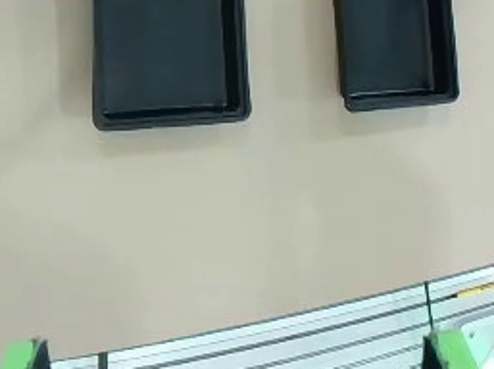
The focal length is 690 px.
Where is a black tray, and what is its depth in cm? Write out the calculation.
Location: (170, 66)
Edge pixels: (95, 17), (243, 13)
Span in the image = √((243 − 95)² + (17 − 13)²) = 148 px
True span ≈ 13.0 cm
Depth = focal length × true span ÷ span in the image = 690 × 13.0 ÷ 148 = 60.6 cm
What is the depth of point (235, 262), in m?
0.644
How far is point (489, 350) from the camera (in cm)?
93.5
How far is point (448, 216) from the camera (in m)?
0.733
